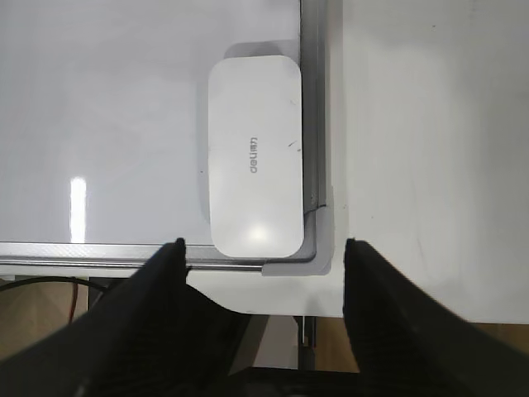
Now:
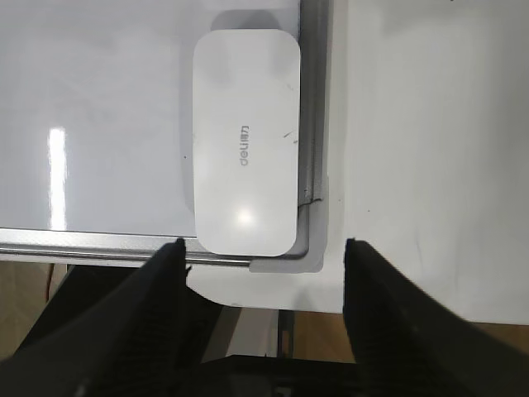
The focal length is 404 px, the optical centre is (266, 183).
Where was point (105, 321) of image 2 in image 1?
on the gripper
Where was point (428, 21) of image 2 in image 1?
[414, 43]
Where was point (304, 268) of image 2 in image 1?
[313, 271]
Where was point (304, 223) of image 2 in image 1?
[311, 228]
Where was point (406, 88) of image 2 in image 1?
[399, 103]
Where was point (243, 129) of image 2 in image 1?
[252, 140]
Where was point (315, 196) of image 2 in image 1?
[320, 202]
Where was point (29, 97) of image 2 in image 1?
[64, 124]
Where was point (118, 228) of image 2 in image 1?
[140, 240]
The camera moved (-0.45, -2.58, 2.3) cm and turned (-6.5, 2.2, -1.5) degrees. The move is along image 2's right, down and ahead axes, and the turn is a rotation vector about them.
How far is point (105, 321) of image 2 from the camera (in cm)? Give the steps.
In image 1: it moves with the camera, so can't triangulate
Estimated depth ≈ 7.7 cm
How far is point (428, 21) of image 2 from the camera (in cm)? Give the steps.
In image 1: (414, 43)
Lens distortion: small
Without the rotation = (414, 43) rotated by (6.5, -2.2, 1.5) degrees = (407, -4)
Disparity in y = -4 - 21 = -25 px
Pixels from centre = -4 - 183 = -187 px
Depth = (focal length * move down - pixels from centre * move ahead) / disparity = (404 * (-2.58) - (-187) * 2.3) / (-25) = (-1042.32 - (-430.1)) / (-25) = -612.22 / (-25) = 24.5 cm
